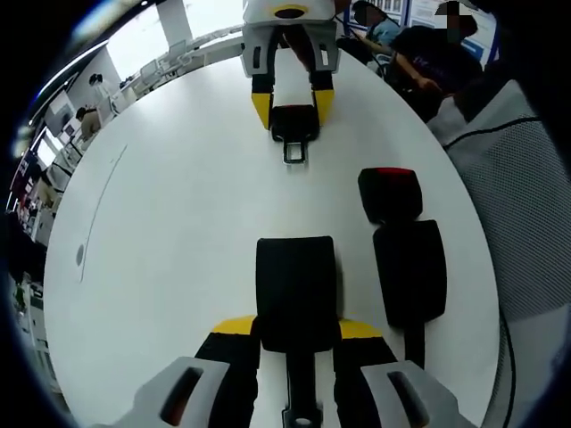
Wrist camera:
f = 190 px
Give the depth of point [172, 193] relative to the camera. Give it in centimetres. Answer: Around 18.4cm.
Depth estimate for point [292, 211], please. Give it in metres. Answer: Around 0.164m.
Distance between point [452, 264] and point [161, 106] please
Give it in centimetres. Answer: Around 61.7cm.
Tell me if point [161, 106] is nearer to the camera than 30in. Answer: Yes.
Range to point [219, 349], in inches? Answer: Around 2.6in.
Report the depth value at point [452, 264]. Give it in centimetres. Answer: Around 13.4cm.
